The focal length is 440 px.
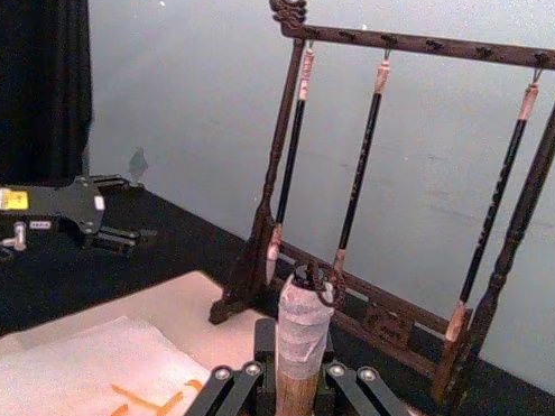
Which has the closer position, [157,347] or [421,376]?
[157,347]

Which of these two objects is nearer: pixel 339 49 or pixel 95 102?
pixel 339 49

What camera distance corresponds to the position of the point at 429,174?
0.549 meters

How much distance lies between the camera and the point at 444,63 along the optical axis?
0.514 meters

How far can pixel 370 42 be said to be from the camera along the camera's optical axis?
0.396 meters

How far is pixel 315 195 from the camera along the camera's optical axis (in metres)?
0.661

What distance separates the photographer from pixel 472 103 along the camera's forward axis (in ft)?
1.652

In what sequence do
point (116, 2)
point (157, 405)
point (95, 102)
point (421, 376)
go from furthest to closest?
1. point (95, 102)
2. point (116, 2)
3. point (421, 376)
4. point (157, 405)

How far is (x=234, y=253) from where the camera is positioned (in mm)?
701

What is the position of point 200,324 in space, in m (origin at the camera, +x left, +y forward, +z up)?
(0.090, 0.516, -0.135)

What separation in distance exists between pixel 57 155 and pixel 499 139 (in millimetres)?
908

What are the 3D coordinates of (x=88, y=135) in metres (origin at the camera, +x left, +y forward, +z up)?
(0.453, 1.041, 0.175)

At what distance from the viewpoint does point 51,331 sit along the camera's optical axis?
46.3cm

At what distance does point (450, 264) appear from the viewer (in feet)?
1.810

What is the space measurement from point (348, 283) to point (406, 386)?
13.0 centimetres

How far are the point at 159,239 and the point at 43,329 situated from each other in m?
0.265

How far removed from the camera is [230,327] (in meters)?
0.518

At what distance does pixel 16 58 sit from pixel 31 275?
1.910 ft

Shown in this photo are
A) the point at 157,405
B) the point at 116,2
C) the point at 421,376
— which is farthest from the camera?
the point at 116,2

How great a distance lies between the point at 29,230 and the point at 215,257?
305 millimetres

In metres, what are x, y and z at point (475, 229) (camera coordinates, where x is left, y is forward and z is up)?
(-0.235, 0.525, -0.025)

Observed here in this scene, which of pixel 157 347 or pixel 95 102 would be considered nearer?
pixel 157 347

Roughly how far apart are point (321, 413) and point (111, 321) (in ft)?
1.353
